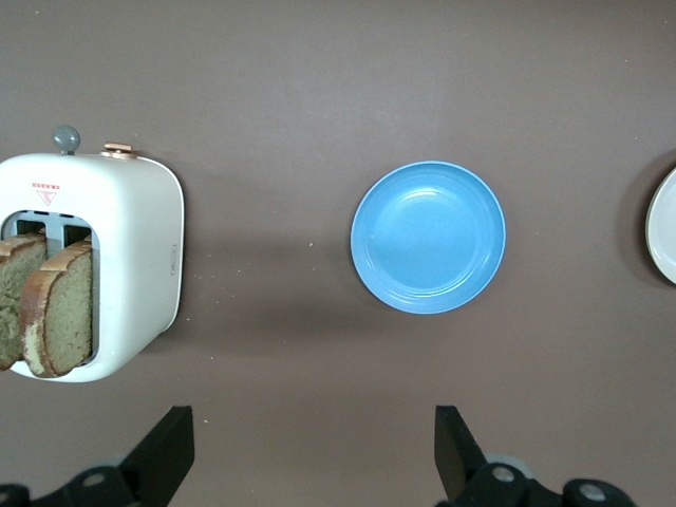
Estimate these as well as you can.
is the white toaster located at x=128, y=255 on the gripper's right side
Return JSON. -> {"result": false}
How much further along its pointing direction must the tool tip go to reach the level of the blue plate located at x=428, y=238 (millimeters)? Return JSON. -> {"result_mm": 382}
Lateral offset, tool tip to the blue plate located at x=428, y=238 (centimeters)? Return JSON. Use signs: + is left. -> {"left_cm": -12.4}
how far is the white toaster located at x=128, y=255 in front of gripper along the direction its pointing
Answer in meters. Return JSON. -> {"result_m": 0.230}
